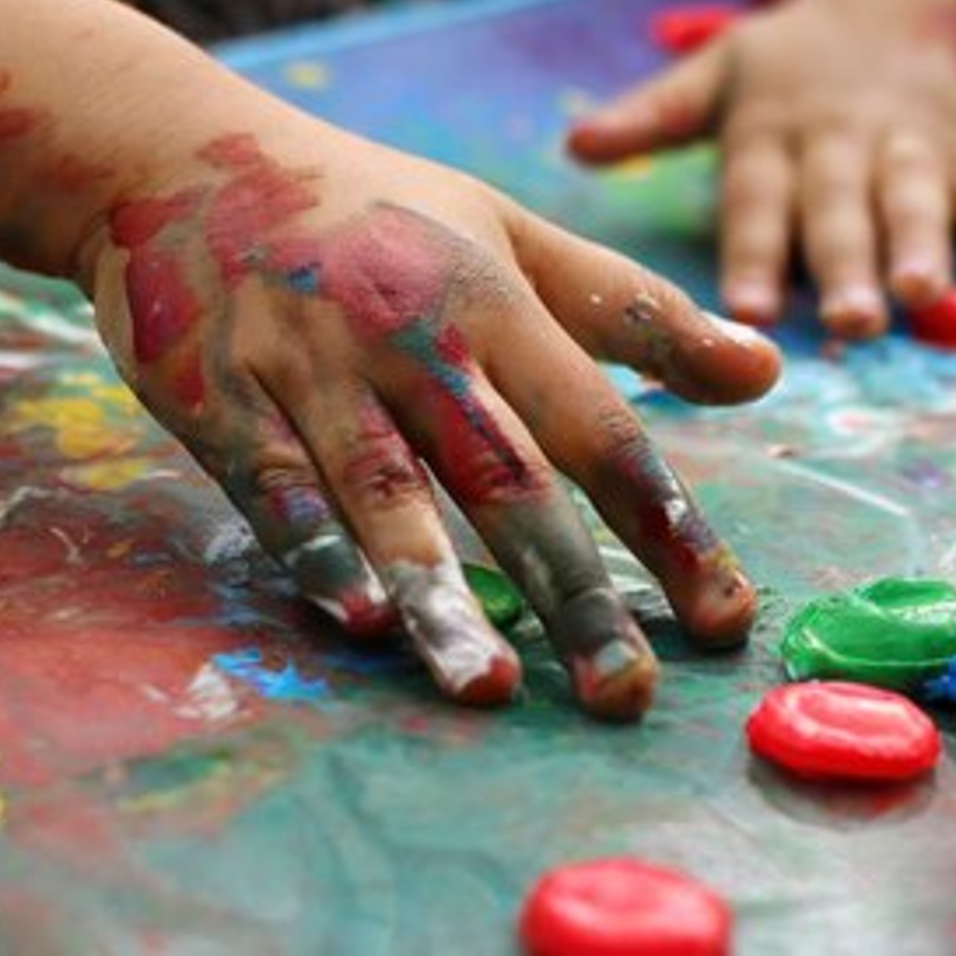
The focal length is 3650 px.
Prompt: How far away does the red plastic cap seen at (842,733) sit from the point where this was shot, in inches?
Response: Approx. 21.8 inches

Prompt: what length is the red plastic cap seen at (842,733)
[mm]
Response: Approx. 30 millimeters

